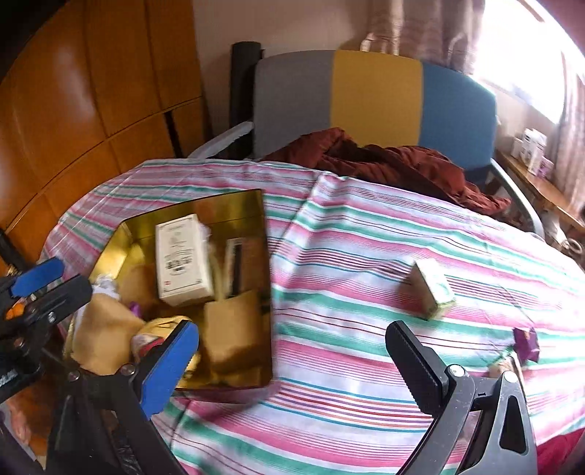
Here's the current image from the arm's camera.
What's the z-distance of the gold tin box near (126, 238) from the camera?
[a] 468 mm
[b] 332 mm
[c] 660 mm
[b] 332 mm
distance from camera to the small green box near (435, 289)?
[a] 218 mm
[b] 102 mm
[a] 218 mm
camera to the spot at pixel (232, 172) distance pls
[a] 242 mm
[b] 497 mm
[b] 497 mm
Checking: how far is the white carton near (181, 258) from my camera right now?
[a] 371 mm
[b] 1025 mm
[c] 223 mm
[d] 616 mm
[c] 223 mm
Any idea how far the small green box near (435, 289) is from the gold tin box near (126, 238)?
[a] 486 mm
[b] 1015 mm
[a] 486 mm
